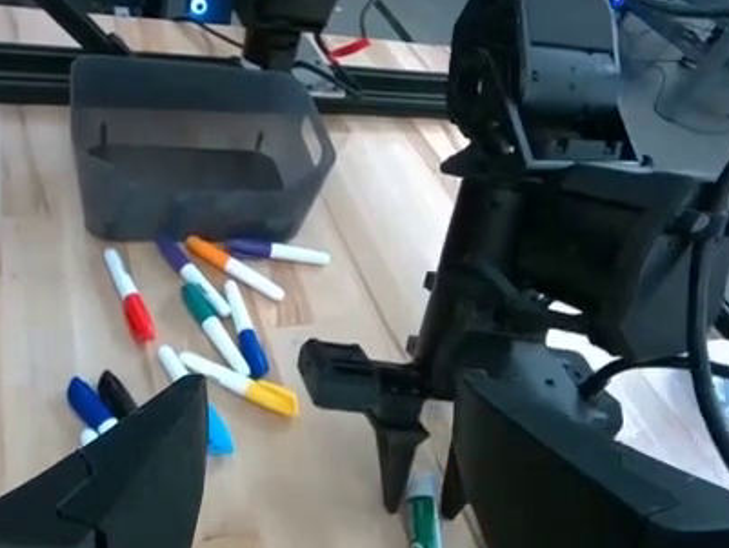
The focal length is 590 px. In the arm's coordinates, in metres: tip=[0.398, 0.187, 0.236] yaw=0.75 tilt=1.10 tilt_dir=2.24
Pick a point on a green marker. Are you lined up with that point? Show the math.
Green marker: pixel (428, 517)
Spot straight below the gripper: below the picture
Gap right in the picture: about 0.115 m
Gap up in the picture: about 0.083 m
Picture right, in the arm's axes = (cos(yaw), sin(yaw)) = (cos(0.75), sin(0.75)) = (0.732, 0.682)
Picture up, in the arm's axes = (-sin(yaw), cos(yaw)) = (-0.682, 0.732)
Move = gap right * picture right + gap up * picture up = 0.115 * (0.732, 0.682) + 0.083 * (-0.682, 0.732) = (0.028, 0.139) m
Target = tip + move = (0.398, 0.187) + (0.028, 0.139) = (0.426, 0.326) m
Distance to move = sqrt(0.028^2 + 0.139^2) = 0.142 m
Lined up (within 0.02 m)? 0.142 >= 0.02, so no
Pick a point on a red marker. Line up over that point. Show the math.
Red marker: pixel (140, 326)
Spot straight below the gripper: below the picture
Gap right in the picture: about -0.074 m
Gap up in the picture: about 0.198 m
Picture right, in the arm's axes = (cos(yaw), sin(yaw)) = (cos(0.75), sin(0.75)) = (0.732, 0.682)
Picture up, in the arm's axes = (-sin(yaw), cos(yaw)) = (-0.682, 0.732)
Move = gap right * picture right + gap up * picture up = -0.074 * (0.732, 0.682) + 0.198 * (-0.682, 0.732) = (-0.189, 0.094) m
Target = tip + move = (0.398, 0.187) + (-0.189, 0.094) = (0.209, 0.281) m
Distance to move = sqrt((-0.189)^2 + 0.094^2) = 0.211 m
Already lined up (within 0.02 m)? 0.211 >= 0.02, so no
